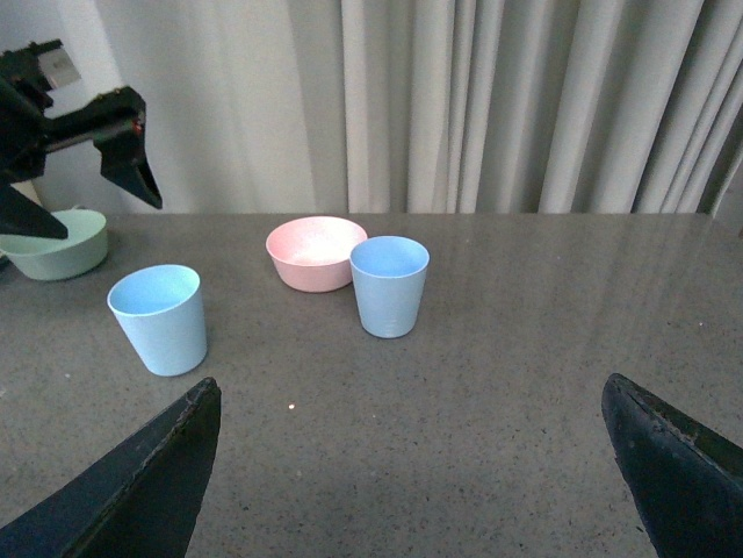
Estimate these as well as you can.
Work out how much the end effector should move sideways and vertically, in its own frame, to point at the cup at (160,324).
It's 18.6 cm left and 15.4 cm down in the gripper's frame.
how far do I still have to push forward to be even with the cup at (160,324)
About 24.2 cm.
